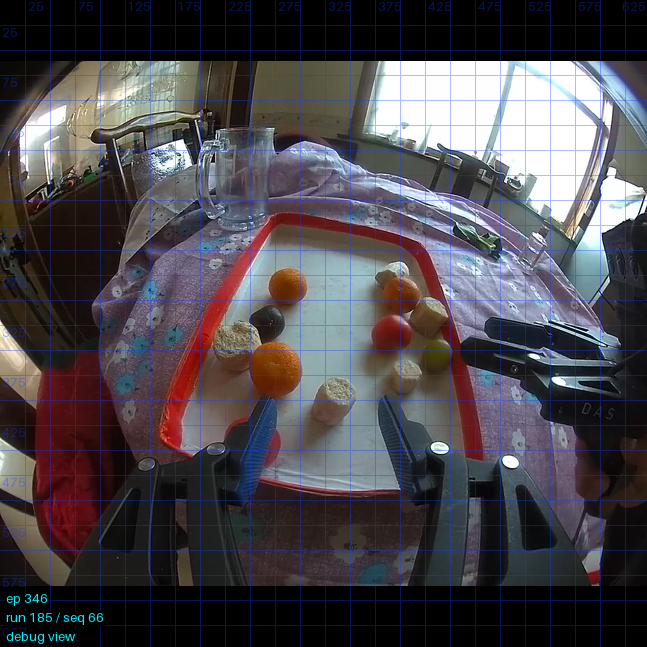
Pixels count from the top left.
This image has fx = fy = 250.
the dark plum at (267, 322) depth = 19 cm
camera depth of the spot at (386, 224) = 40 cm
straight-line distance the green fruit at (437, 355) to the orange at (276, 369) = 13 cm
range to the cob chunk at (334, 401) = 14 cm
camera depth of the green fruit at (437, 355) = 19 cm
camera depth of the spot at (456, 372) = 19 cm
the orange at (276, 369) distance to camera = 15 cm
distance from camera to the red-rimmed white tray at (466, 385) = 17 cm
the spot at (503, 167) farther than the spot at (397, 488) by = 92 cm
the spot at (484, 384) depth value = 21 cm
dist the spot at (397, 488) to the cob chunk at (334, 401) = 8 cm
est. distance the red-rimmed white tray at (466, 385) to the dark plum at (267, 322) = 16 cm
